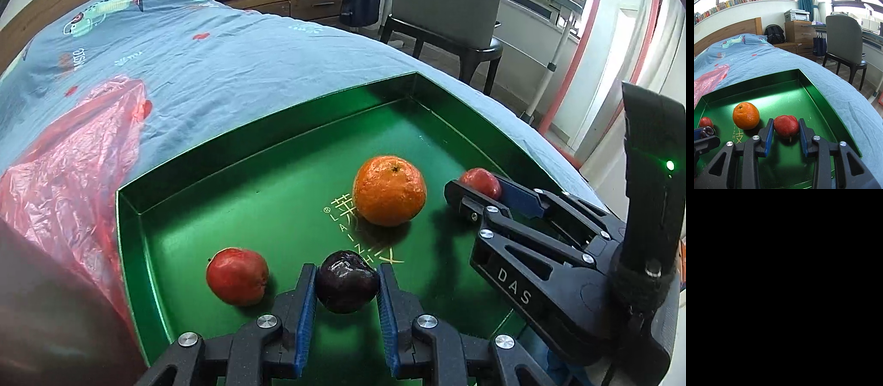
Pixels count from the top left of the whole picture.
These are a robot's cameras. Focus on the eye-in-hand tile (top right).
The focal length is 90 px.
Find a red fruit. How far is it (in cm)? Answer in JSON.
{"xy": [786, 126], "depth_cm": 9.9}
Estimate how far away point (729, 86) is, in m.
0.193
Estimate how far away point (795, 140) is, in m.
0.118
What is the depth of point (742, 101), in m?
0.188
